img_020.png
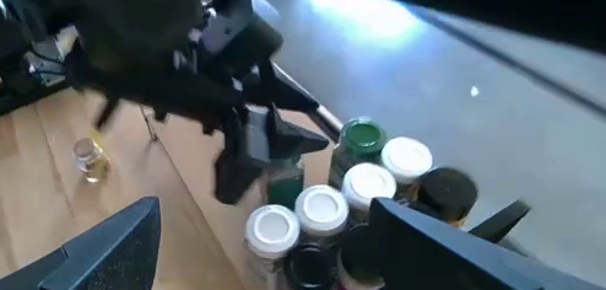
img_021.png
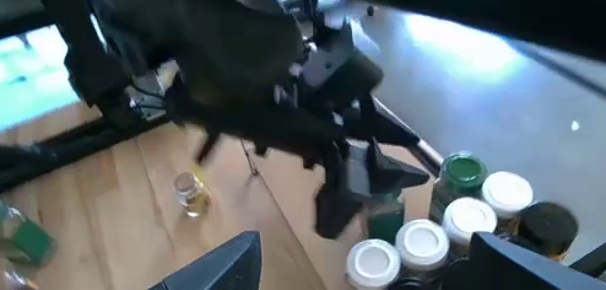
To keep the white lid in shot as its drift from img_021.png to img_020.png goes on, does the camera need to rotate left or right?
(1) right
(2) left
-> 2
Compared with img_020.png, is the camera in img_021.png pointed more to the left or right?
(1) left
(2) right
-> 1
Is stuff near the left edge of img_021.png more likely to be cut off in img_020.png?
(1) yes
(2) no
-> 1
